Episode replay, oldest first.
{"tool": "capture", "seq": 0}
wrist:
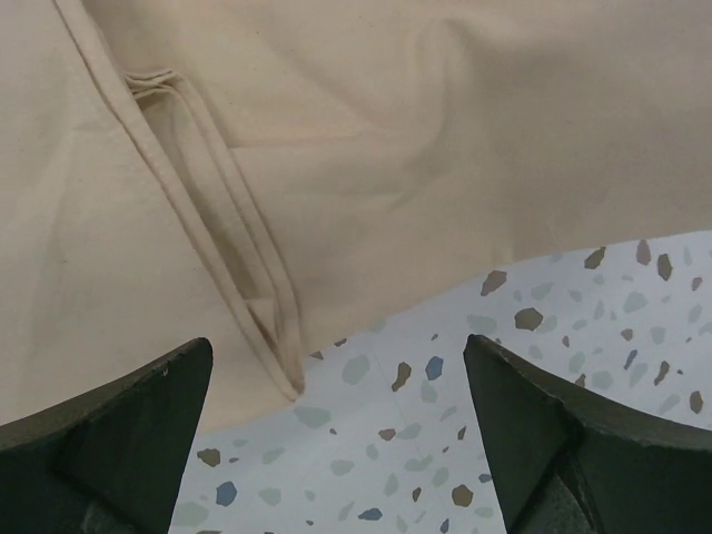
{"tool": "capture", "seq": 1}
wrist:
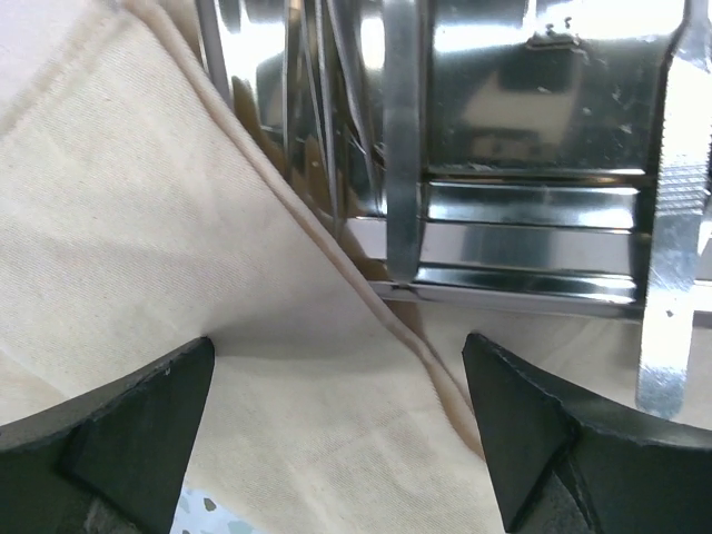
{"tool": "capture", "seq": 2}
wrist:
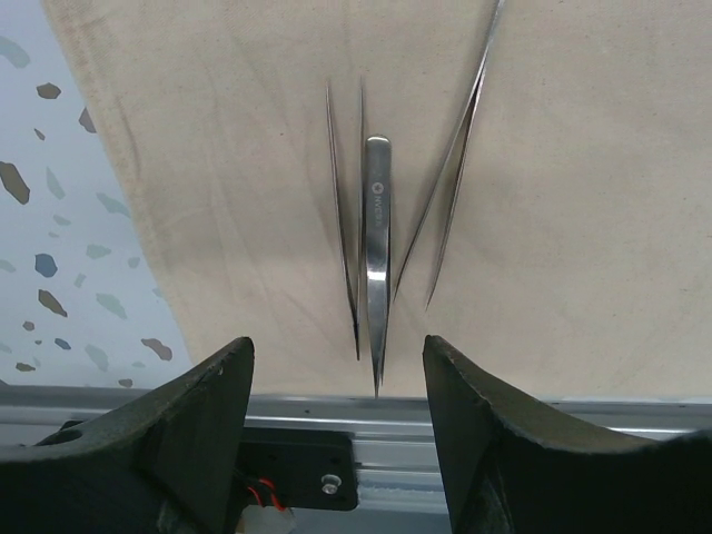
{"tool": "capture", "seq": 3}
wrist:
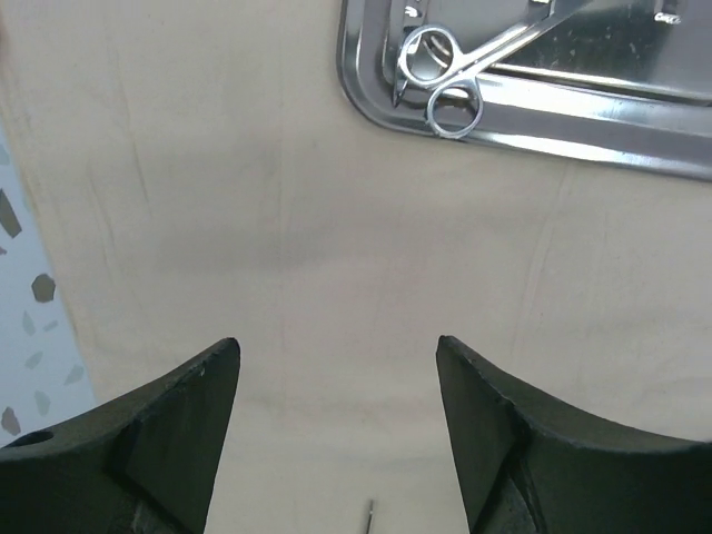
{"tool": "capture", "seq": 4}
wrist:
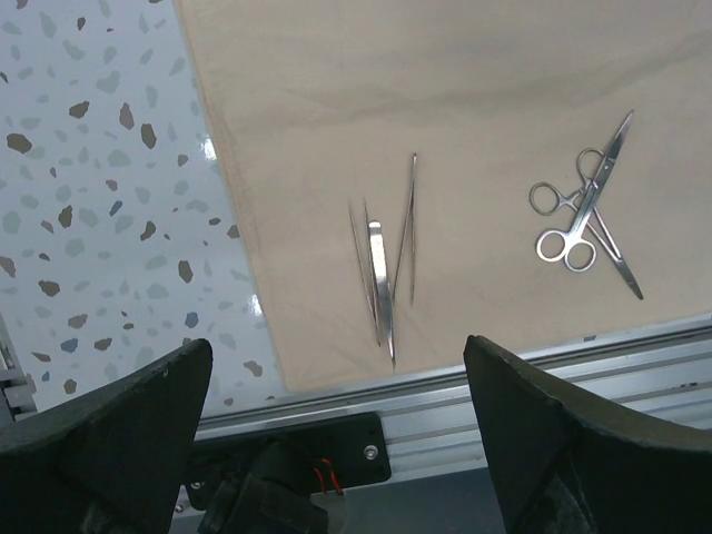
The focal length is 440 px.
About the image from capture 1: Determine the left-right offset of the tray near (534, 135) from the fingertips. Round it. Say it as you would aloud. Right: five centimetres.
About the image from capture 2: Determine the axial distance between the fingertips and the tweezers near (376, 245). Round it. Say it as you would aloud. Five centimetres.
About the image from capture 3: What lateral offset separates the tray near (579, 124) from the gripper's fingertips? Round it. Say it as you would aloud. Right: twelve centimetres.
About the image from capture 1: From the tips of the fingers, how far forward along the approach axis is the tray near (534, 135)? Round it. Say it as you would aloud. Two centimetres.
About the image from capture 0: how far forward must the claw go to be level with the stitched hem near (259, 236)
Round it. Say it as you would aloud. Seven centimetres.
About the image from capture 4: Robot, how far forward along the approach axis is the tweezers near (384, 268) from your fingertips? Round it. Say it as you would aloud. Seventeen centimetres.
